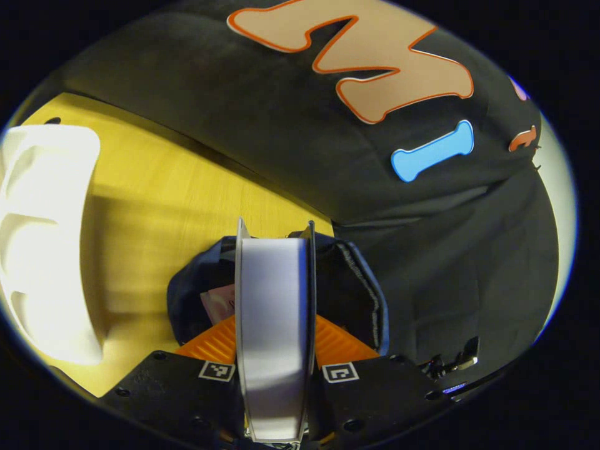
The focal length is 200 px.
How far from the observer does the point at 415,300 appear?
72.1cm

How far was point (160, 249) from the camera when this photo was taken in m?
0.278

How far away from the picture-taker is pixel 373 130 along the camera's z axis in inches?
13.76

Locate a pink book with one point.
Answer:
[218,301]

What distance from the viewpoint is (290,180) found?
0.522 m

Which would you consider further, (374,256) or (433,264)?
(374,256)

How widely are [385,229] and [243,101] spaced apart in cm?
77.7

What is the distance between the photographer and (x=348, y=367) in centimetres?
6.5

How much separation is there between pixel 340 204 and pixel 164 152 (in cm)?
53.6

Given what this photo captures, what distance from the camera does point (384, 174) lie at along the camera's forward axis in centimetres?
49.8

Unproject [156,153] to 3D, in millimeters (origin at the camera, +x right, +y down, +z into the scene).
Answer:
(-301, -179, 322)

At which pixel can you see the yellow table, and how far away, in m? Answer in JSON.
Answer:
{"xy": [160, 200], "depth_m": 0.305}

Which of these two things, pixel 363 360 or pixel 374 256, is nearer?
pixel 363 360

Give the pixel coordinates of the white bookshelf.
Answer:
(44, 231)

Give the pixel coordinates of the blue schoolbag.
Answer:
(357, 281)

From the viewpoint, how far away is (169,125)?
0.298m

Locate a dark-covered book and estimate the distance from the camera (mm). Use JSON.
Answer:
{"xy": [272, 275], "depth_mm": 101}

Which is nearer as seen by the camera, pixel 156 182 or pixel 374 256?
pixel 156 182

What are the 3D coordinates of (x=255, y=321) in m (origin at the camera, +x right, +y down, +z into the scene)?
(-0.022, 0.056, 0.089)

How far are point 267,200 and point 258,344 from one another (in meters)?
0.494

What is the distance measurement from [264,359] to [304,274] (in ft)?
0.189

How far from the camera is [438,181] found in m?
0.515
